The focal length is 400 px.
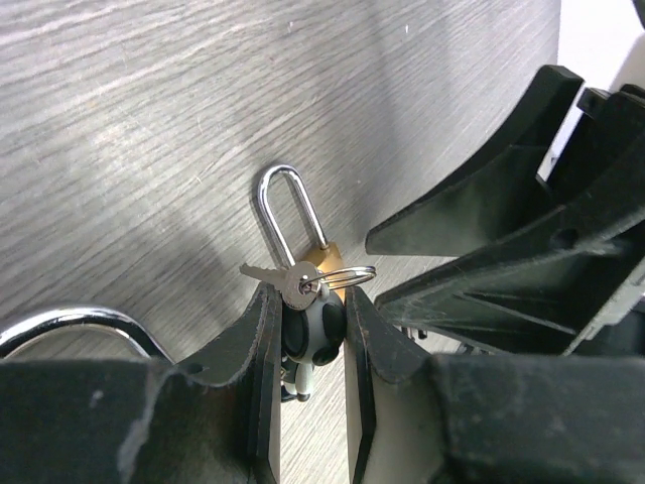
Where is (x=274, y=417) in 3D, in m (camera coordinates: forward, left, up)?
(0.106, 0.013, -0.047)

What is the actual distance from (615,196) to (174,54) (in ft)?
0.48

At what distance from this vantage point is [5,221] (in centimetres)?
9.5

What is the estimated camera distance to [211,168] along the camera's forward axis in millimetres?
137

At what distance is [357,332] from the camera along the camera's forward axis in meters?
0.10

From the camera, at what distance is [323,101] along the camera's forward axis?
0.17 metres

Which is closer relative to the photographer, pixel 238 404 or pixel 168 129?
pixel 238 404

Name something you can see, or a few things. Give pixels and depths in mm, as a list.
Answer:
- key (286, 280): 124 mm

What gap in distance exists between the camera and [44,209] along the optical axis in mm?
101

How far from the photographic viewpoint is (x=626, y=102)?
14.5 centimetres

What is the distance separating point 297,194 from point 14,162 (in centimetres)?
10.1

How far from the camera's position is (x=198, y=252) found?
0.457 ft

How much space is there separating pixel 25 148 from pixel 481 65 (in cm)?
31.3

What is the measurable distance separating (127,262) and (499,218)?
173mm

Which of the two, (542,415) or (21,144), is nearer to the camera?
(542,415)

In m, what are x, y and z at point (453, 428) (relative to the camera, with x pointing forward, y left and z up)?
(0.040, -0.013, -0.019)

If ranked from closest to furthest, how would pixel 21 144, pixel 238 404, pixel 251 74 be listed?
pixel 238 404
pixel 21 144
pixel 251 74

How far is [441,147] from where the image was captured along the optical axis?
0.911 feet
